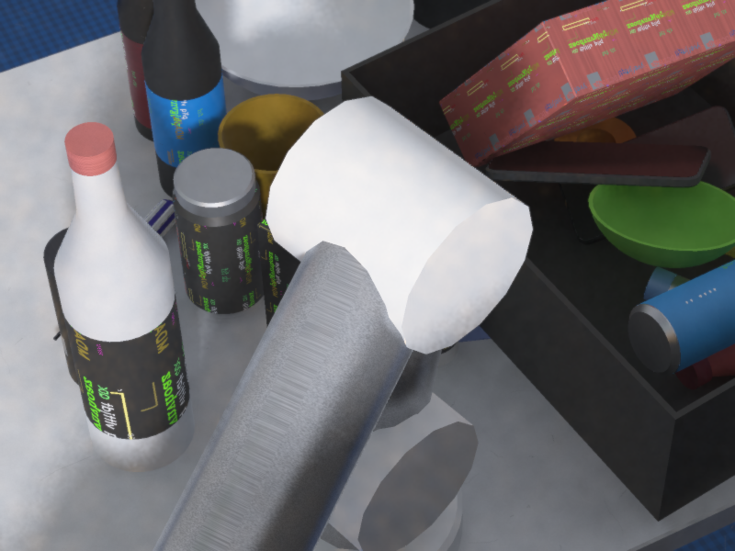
distance from camera to the box at [588, 72] in cm?
135 cm.
Figure out whether the bottle at [121, 316] or the spot at [637, 153] is nearer the camera.
The bottle at [121, 316].
Is the spot at [462, 9] nearer the camera than the jar at [219, 230] is? Answer yes or no.
No.
Distance of the bowl at [666, 222] from the lens in cm?
144 cm.
Estimate how far from the lens the spot at [714, 168] is. Measure in cm.
148 cm.
Which is the closer of the two, the spot at [330, 98] or the spot at [484, 297]?
The spot at [484, 297].
Camera-to-spot at [257, 259] range in cm?
145 cm.
What distance separates the spot at [416, 119] from the camera in cm?
156 cm.
